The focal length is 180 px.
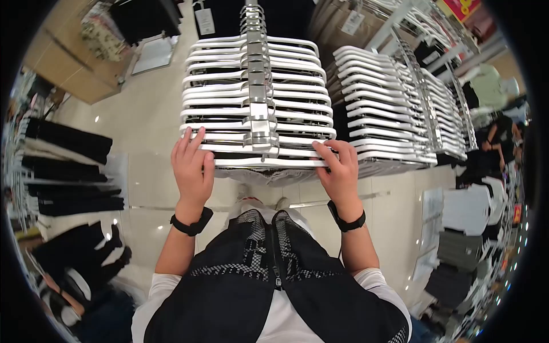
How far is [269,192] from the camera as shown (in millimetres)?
1494

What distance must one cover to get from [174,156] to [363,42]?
0.720 m

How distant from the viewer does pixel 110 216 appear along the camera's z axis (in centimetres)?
125.1

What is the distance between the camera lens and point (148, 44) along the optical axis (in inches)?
58.63

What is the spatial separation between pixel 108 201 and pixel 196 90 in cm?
186.7

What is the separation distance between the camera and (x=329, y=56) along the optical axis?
0.570m

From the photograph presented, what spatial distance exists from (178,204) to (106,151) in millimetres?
1302

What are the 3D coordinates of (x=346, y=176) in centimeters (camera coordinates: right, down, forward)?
(14.6, 2.0, 30.8)

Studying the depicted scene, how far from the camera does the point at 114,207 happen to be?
1.247 m

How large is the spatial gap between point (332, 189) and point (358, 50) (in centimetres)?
42.6

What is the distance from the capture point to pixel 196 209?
32.8cm

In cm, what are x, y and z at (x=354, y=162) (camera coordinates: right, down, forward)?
(16.6, -0.5, 31.4)

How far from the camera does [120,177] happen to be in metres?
1.234

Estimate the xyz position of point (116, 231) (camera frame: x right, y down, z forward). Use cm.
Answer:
(-162.0, 70.1, 122.7)

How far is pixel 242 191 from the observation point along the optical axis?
1421 millimetres

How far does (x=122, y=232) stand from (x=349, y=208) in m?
2.048

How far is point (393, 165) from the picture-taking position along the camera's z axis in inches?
17.68
